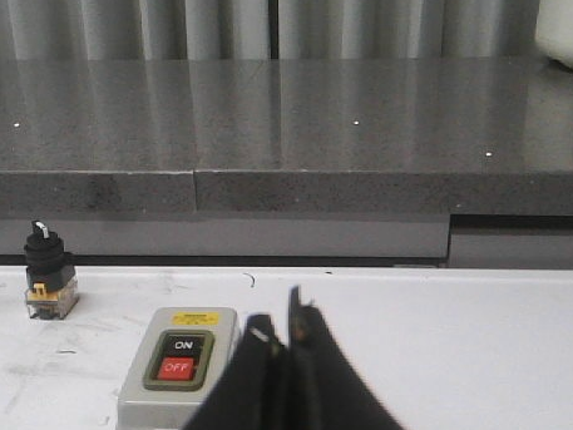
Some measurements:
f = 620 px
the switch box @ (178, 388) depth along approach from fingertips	6.9 in
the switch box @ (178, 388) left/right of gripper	left
